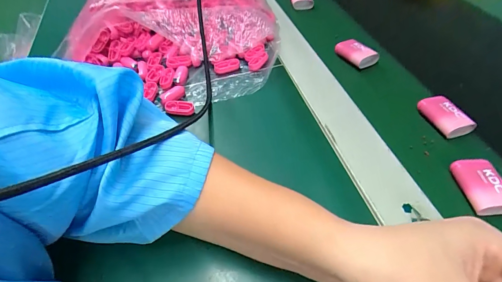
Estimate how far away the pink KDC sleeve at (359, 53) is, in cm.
40.6
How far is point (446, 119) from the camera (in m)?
0.313
